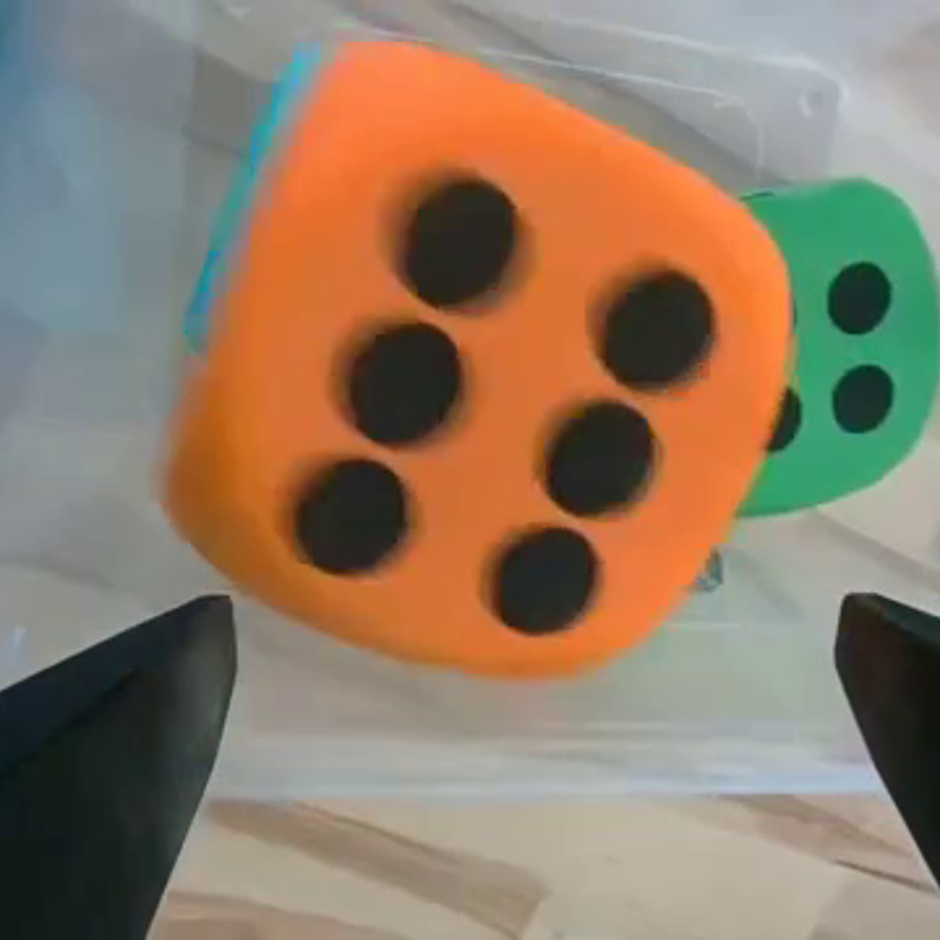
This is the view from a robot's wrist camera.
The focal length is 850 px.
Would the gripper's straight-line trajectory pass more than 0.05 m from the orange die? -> No
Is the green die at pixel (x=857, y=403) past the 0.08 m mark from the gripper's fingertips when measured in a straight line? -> Yes
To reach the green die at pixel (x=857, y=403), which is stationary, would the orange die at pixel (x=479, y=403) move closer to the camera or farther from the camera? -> Farther
